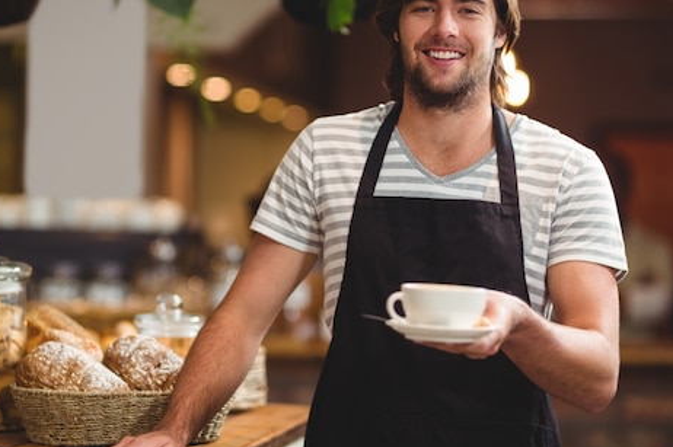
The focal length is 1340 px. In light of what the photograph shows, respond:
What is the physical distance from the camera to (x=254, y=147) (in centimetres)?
1276

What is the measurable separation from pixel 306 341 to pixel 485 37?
322 centimetres

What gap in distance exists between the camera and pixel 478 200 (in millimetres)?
2084

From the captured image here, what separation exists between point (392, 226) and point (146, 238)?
15.8 feet

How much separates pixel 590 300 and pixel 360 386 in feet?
1.21

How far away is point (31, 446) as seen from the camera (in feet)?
7.14

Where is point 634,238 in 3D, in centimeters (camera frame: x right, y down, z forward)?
(172, 8, 778)

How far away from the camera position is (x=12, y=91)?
9426mm

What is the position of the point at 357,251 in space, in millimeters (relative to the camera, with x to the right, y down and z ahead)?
(33, 43, 2086)

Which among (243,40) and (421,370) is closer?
(421,370)

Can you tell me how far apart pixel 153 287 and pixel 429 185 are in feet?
12.0

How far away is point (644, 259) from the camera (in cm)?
760

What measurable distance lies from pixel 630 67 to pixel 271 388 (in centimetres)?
636

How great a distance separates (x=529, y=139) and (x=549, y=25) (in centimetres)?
875

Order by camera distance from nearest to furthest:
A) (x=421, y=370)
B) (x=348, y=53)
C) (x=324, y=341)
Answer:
(x=421, y=370), (x=324, y=341), (x=348, y=53)

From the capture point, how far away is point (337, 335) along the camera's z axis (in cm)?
209

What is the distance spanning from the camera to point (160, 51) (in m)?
7.43

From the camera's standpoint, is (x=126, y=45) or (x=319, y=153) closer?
(x=319, y=153)

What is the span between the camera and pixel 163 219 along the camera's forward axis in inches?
269

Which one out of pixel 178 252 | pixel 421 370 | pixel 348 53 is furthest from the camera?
pixel 348 53

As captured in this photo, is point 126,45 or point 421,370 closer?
point 421,370

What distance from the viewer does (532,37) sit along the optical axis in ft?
35.2

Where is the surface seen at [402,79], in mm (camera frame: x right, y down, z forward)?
(112, -244, 2276)
